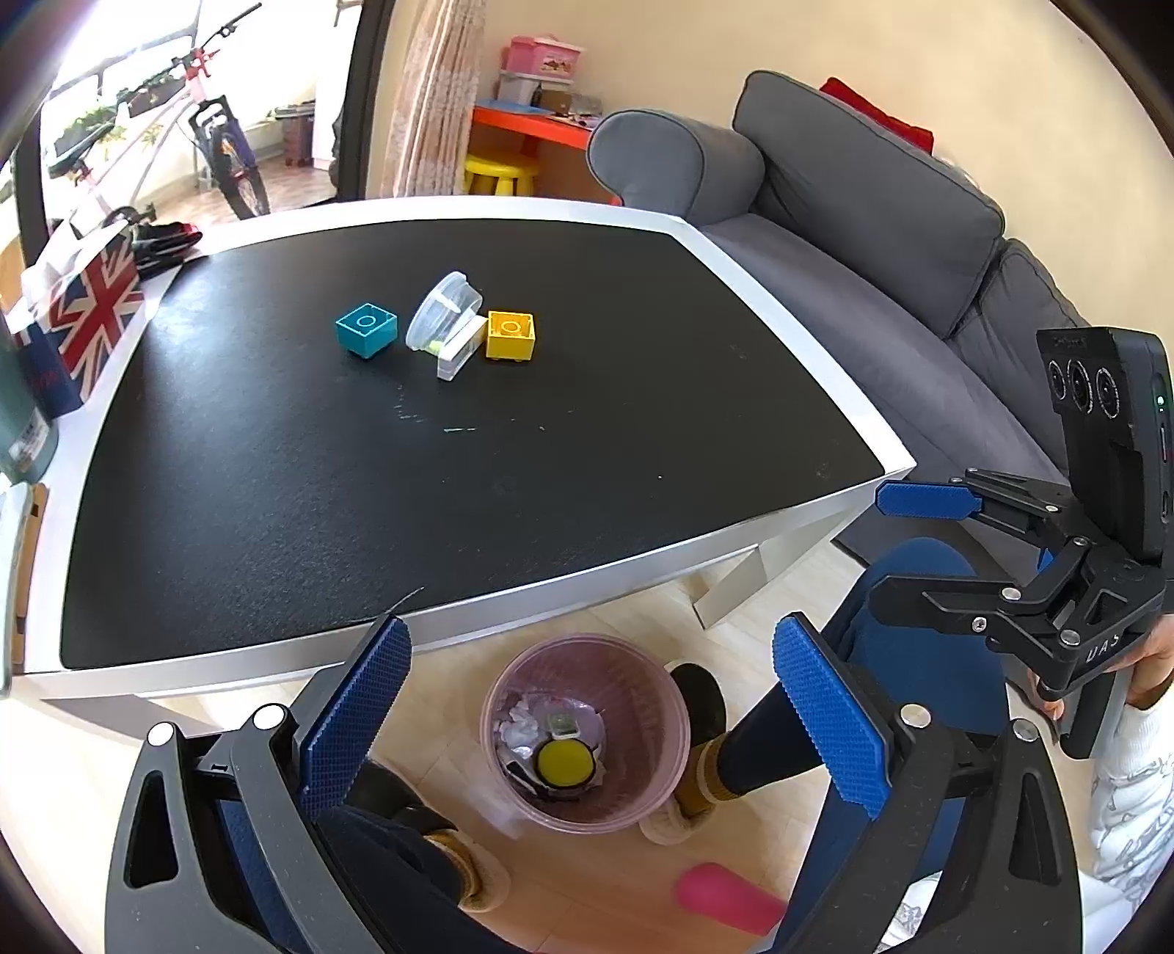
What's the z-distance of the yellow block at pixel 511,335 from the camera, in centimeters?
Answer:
28.7 centimeters
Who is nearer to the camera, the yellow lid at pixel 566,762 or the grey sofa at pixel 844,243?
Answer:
the yellow lid
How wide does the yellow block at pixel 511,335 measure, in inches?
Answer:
1.3 inches
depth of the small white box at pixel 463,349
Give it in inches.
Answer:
10.8 inches
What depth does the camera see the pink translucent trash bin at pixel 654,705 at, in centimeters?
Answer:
46.8 centimeters
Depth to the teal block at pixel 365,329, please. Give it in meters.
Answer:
0.257 meters
